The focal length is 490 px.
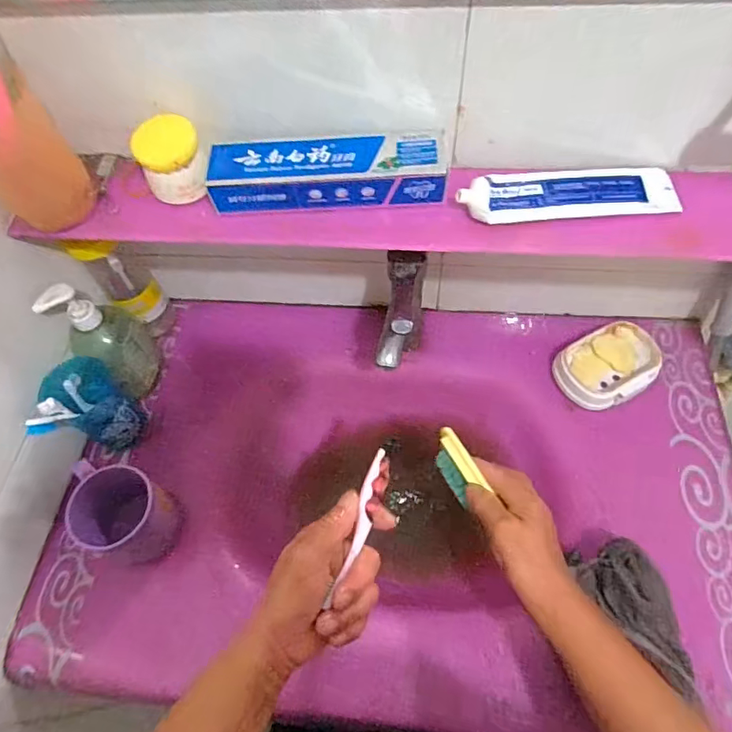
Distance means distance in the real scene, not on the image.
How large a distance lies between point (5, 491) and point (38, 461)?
4.4 cm

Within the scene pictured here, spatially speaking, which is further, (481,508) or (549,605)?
(481,508)

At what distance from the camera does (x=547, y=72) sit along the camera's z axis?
0.41 metres

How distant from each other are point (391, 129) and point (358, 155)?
4.4 cm

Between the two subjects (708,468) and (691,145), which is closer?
(691,145)

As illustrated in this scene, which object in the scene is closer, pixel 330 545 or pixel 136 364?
pixel 330 545

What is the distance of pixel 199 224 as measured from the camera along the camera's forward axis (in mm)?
524

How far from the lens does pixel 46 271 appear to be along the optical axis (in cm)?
52.4

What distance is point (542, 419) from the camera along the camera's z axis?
644 mm

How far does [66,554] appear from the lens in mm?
560

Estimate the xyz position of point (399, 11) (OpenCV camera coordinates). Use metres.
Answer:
(0.025, -0.268, 0.369)

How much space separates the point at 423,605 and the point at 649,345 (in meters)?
0.43

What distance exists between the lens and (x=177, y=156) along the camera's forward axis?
44.6 cm

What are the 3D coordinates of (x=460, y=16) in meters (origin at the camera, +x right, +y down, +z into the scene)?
(0.072, -0.265, 0.371)

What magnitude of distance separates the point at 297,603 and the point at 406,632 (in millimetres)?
264

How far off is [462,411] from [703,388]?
0.30 m

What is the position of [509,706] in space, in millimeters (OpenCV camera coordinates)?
(138, 328, 471)

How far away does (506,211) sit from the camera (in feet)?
1.44

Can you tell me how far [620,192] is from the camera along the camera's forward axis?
0.45 meters

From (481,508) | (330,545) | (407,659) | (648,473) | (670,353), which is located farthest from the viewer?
(670,353)

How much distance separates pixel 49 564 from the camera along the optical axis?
55.1cm

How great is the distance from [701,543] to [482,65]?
537 mm

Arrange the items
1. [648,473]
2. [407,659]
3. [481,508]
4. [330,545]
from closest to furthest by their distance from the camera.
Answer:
[330,545] < [481,508] < [407,659] < [648,473]
